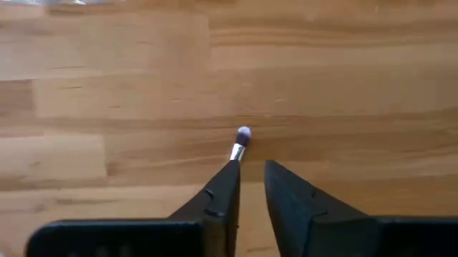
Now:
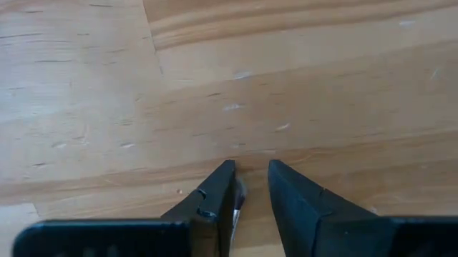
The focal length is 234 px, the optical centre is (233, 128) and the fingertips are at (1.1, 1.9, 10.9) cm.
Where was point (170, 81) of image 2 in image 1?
[214, 64]
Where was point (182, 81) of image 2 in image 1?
[221, 65]
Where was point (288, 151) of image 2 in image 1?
[280, 116]
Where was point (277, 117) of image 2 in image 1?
[276, 93]
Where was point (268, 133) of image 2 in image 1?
[268, 103]
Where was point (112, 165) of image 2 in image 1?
[165, 112]
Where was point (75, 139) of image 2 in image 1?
[141, 92]
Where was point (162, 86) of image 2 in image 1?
[208, 66]
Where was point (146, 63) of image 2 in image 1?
[202, 52]
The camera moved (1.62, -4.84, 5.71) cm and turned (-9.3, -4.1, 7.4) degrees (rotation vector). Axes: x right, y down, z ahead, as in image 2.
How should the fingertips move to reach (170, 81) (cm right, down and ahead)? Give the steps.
In image 1: (214, 64)
Lens distortion: small
Corrected for the turn = (214, 64) rotated by (9.3, 4.1, -7.4) degrees = (219, 24)
Disparity in y = 24 - 81 = -57 px
Pixels from centre = 24 - 128 = -104 px
Depth = (focal length * move down - pixels from centre * move ahead) / disparity = (234 * (-4.84) - (-104) * 5.71) / (-57) = (-1132.56 - (-593.84)) / (-57) = -538.72 / (-57) = 9.5 cm
Right of the camera = (x - centre x) * depth / focal length = (170 - 233) * 9.5 / 234 = -2.6 cm
Down from the camera = (y - centre y) * depth / focal length = (81 - 128) * 9.5 / 234 = -1.9 cm
Offset = (right, down, depth) - fingertips = (-2.6, -1.9, 9.5) - (1.1, 1.9, 10.9) = (-3.7, -3.8, -1.4) cm
Would closing now pinch that exact spot? no
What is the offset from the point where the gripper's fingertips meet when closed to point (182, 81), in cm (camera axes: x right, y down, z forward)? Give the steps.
In image 1: (221, 65)
Lens distortion: small
Corrected for the turn = (221, 65) rotated by (9.3, 4.1, -7.4) degrees = (227, 23)
Disparity in y = 23 - 81 = -58 px
Pixels from centre = 23 - 128 = -105 px
Depth = (focal length * move down - pixels from centre * move ahead) / disparity = (234 * (-4.84) - (-105) * 5.71) / (-58) = (-1132.56 - (-599.55)) / (-58) = -533.01 / (-58) = 9.2 cm
Right of the camera = (x - centre x) * depth / focal length = (182 - 233) * 9.2 / 234 = -2.0 cm
Down from the camera = (y - centre y) * depth / focal length = (81 - 128) * 9.2 / 234 = -1.8 cm
Offset = (right, down, depth) - fingertips = (-2.0, -1.8, 9.2) - (1.1, 1.9, 10.9) = (-3.1, -3.7, -1.7) cm
Would closing now pinch that exact spot? no
